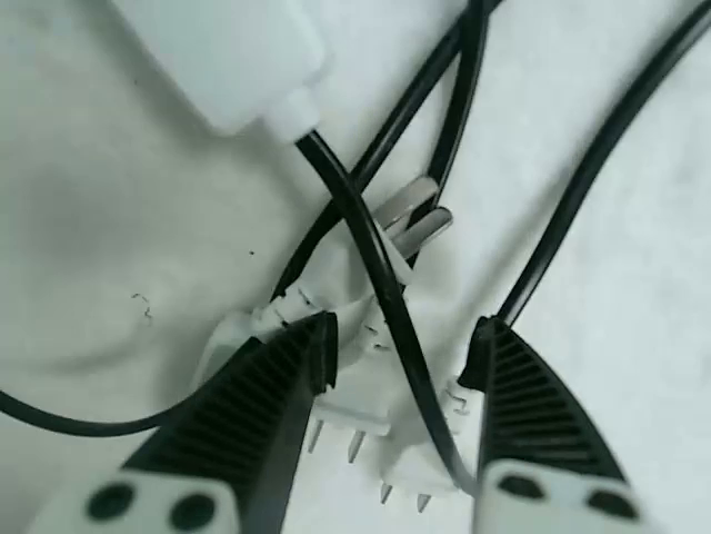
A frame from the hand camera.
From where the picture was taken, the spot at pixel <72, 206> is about 12.6 cm away.
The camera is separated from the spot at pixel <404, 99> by 11.3 cm.
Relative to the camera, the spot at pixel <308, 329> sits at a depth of 12.0 cm.
